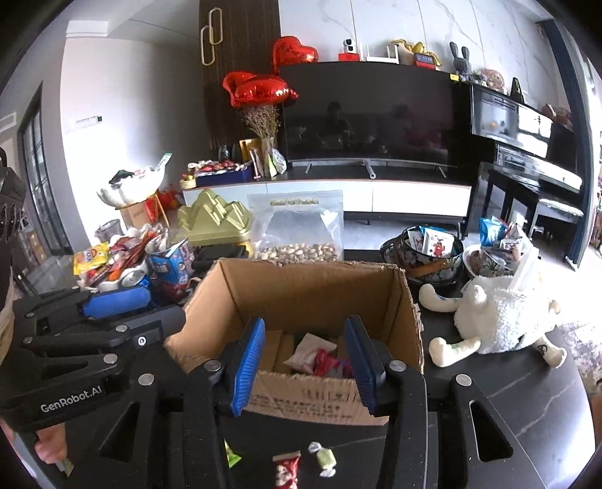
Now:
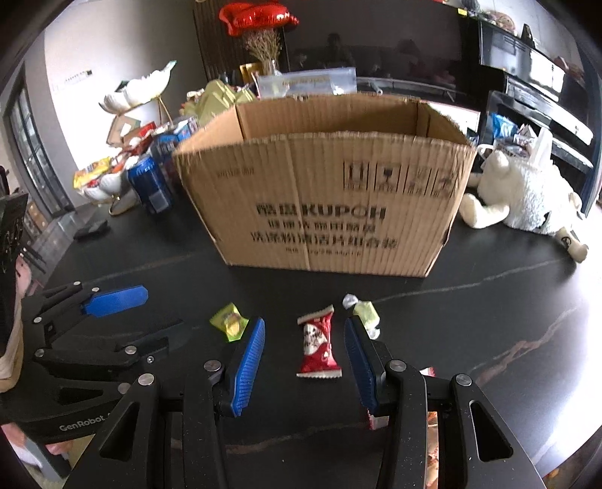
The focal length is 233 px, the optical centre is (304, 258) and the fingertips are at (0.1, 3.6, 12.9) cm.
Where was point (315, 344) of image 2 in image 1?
[284, 479]
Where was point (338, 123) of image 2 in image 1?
[314, 287]
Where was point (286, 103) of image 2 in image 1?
[267, 267]
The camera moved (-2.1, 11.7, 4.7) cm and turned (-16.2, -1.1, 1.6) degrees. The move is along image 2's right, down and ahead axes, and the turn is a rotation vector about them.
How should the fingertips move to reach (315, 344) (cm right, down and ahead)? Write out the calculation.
Same point in image 1: (284, 479)
Lens distortion: too large to triangulate
Estimated depth: about 17.8 cm
Right of the camera: about 0.9 cm
Down from the camera: about 6.9 cm
Offset = (right, down, depth) - fingertips = (0.9, 6.9, 17.8) - (0.1, 3.6, 12.9) = (0.8, 3.3, 4.9) cm
Would the fingertips close on that exact spot? no
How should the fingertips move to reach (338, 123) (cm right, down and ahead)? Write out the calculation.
Same point in image 1: (314, 287)
Lens distortion: too large to triangulate
Estimated depth: about 24.4 cm
Right of the camera: about 4.0 cm
Down from the camera: about -16.3 cm
Offset = (right, down, depth) - fingertips = (4.0, -16.3, 24.4) - (0.1, 3.6, 12.9) = (3.9, -19.9, 11.5) cm
Would the fingertips close on that exact spot? no
